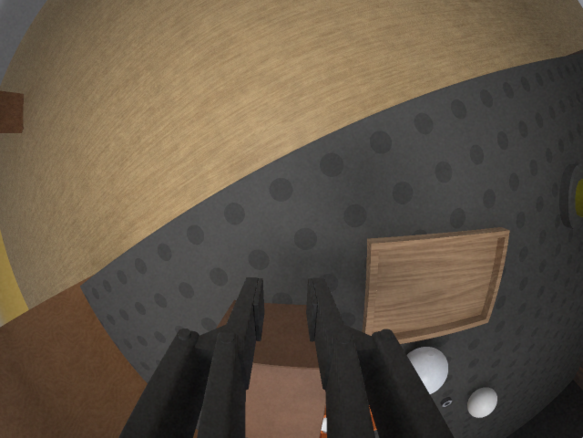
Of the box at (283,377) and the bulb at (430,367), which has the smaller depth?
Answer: The box
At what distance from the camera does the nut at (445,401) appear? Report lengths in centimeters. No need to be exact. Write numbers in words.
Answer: Twenty-one centimetres
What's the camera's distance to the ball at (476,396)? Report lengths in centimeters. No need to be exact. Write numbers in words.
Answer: Nineteen centimetres
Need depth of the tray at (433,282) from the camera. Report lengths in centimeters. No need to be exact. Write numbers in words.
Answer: Eighteen centimetres
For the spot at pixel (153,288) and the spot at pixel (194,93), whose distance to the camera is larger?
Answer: The spot at pixel (194,93)
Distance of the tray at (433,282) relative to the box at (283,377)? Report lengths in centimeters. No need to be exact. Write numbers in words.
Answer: Sixteen centimetres
